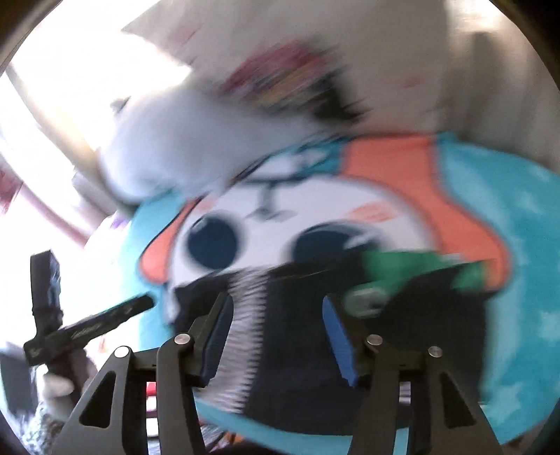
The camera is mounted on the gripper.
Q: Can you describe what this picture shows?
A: A black gripper is held over dark and grey clothing lying on a turquoise bed cover with a cartoon print, with a pillow behind.
Q: Is the camera more than 100 mm away from the spot at pixel 366,382? (Y/N)
A: N.
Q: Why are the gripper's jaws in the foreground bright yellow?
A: The gripper's jaws aren't yellow; they are black.
Q: In this image, which is closer: the spot at pixel 410,122 or the point at 298,350?
A: It looks like the point at 298,350 is nearer.
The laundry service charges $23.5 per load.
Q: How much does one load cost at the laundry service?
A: $23.5
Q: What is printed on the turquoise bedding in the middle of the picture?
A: A cartoon character's face
